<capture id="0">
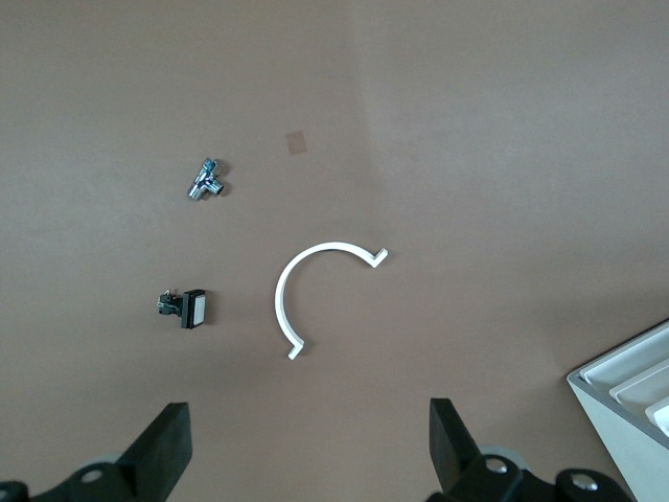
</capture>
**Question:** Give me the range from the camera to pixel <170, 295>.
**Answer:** Roughly 0.570 metres.

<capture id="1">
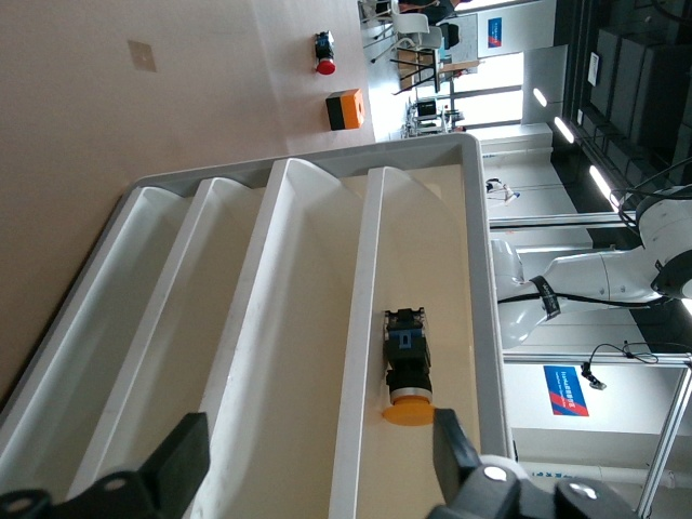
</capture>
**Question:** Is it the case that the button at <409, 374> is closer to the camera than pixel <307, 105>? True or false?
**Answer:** True.

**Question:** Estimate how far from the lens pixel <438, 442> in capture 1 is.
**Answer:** Roughly 0.140 metres.

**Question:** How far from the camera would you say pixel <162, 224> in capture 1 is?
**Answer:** Roughly 0.349 metres.

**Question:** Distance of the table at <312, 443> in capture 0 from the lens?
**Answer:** Roughly 0.588 metres.

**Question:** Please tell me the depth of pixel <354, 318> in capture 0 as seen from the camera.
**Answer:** Roughly 0.570 metres.

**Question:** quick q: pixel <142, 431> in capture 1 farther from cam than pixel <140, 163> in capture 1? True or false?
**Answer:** False.

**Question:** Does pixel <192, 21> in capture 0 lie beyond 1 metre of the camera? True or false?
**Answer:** False.

